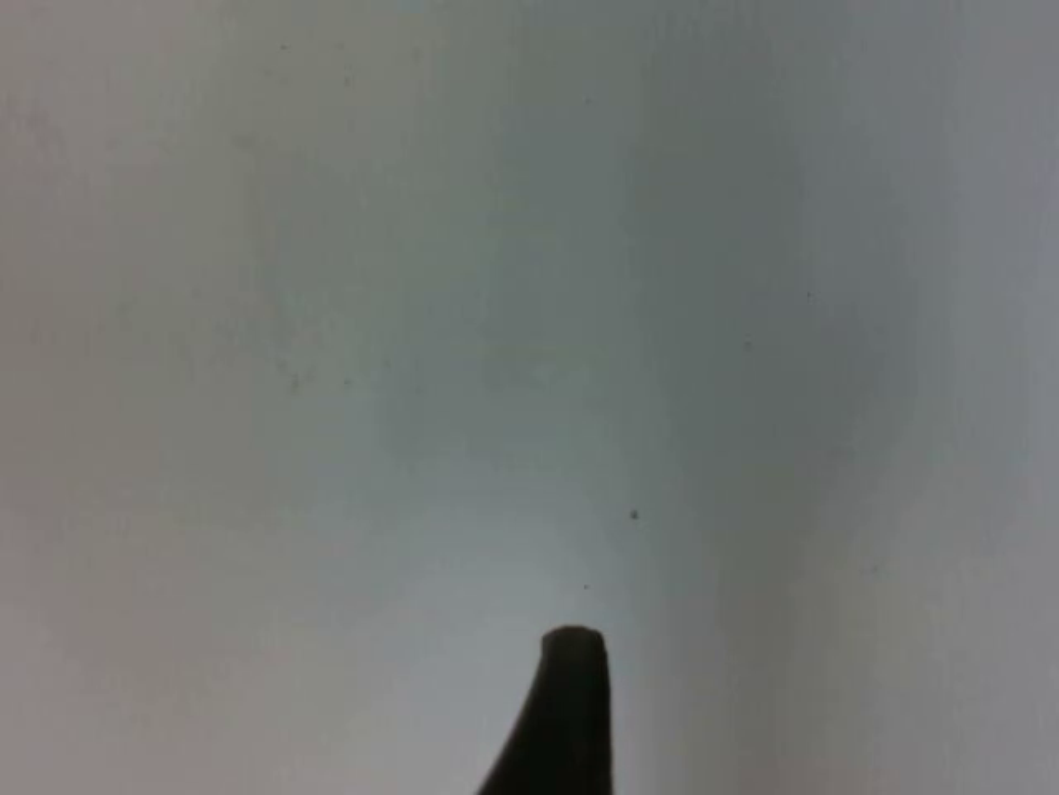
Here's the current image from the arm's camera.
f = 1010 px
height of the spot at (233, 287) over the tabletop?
Roughly 0.0 inches.

